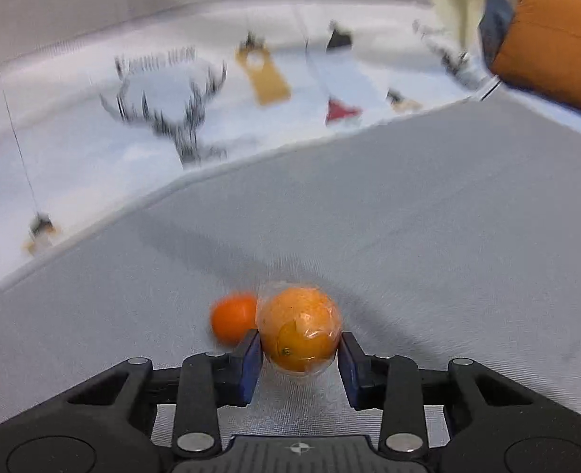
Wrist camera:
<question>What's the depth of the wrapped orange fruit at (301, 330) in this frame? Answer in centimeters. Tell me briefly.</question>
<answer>It's roughly 12.7 cm from the lens.</answer>
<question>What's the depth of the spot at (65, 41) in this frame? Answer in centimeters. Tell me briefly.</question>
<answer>It's roughly 37.0 cm from the lens.</answer>
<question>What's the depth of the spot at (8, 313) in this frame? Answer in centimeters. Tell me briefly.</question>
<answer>It's roughly 26.1 cm from the lens.</answer>
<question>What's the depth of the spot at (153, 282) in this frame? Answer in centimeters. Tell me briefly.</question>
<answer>It's roughly 27.8 cm from the lens.</answer>
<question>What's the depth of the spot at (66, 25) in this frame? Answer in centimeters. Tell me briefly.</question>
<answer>It's roughly 36.4 cm from the lens.</answer>
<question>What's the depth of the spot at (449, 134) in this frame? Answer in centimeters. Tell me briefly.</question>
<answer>It's roughly 48.3 cm from the lens.</answer>
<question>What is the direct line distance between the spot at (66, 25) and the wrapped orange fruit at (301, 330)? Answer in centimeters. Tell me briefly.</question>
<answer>Close to 52.6 cm.</answer>
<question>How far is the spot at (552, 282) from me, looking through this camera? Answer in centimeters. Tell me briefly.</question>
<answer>Maybe 22.6 cm.</answer>
